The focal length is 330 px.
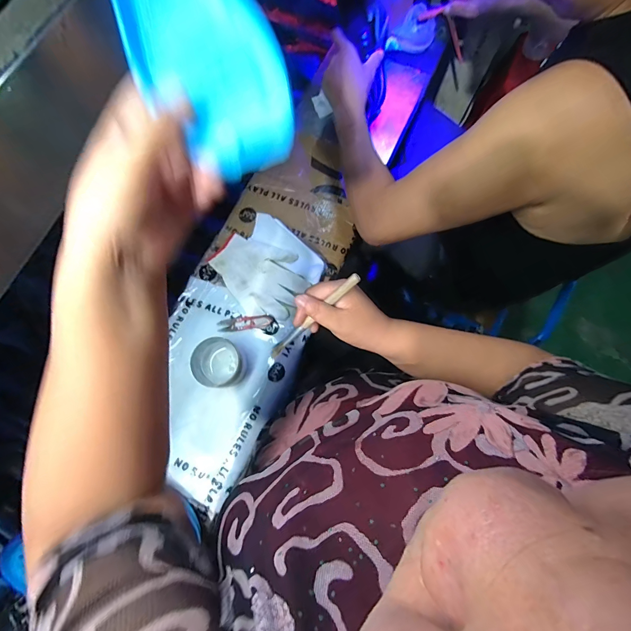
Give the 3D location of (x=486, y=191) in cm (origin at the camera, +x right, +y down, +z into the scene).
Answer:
(21.8, -15.8, 42.0)

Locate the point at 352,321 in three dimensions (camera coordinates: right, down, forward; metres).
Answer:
(0.042, 0.006, 0.377)

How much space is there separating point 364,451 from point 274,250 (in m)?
0.44

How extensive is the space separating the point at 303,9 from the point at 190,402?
43.78 inches

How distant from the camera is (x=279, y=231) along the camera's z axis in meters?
0.63

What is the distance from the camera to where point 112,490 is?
0.24 meters

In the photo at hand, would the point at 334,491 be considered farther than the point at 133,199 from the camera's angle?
Yes

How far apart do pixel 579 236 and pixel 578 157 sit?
0.465ft

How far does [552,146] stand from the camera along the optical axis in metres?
0.35

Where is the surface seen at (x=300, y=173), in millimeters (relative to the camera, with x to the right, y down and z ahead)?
(-30, -296, 685)

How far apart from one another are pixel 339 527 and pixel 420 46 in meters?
0.98

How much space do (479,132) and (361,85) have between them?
291 mm

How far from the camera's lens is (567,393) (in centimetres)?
29.1

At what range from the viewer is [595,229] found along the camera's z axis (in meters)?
0.43

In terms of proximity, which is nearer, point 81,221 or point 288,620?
point 288,620

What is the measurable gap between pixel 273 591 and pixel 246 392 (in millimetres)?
404

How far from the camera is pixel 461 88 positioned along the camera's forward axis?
3.434 ft

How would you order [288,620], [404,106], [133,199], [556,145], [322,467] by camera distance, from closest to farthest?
1. [288,620]
2. [133,199]
3. [322,467]
4. [556,145]
5. [404,106]

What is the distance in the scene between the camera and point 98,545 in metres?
0.21

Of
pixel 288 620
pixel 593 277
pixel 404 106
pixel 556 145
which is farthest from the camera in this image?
pixel 593 277

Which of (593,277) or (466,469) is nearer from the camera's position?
(466,469)

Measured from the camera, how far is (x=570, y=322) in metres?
1.34

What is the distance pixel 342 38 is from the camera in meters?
0.58
